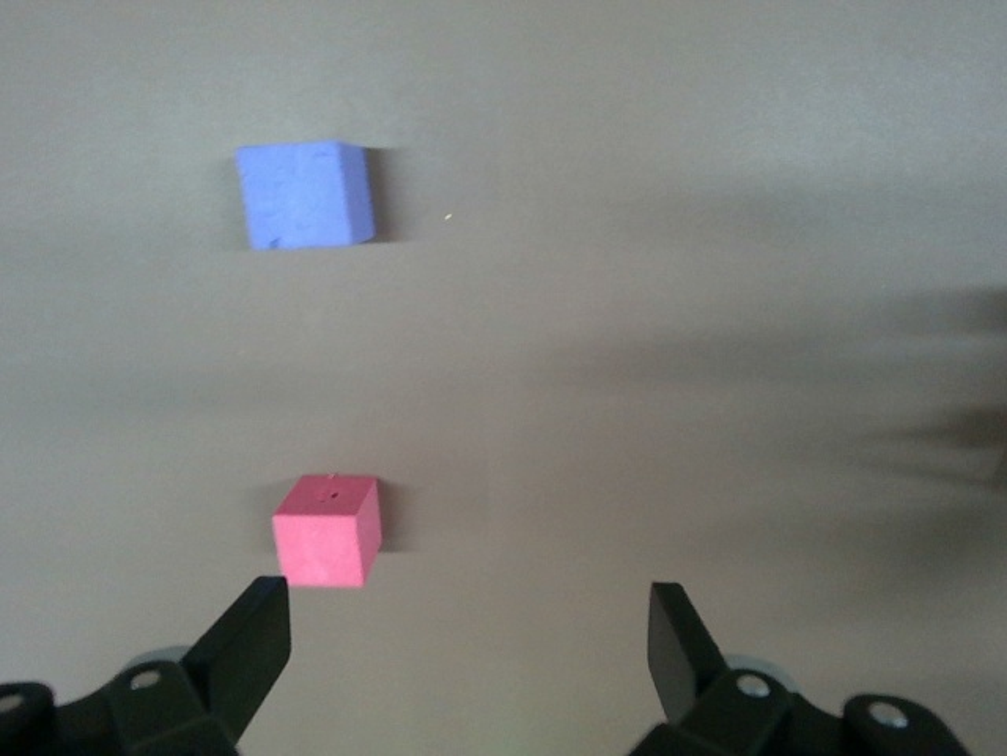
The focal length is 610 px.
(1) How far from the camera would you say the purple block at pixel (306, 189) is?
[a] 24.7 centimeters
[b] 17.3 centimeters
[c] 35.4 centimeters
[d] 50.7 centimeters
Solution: c
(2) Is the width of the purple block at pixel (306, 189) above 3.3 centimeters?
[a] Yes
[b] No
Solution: a
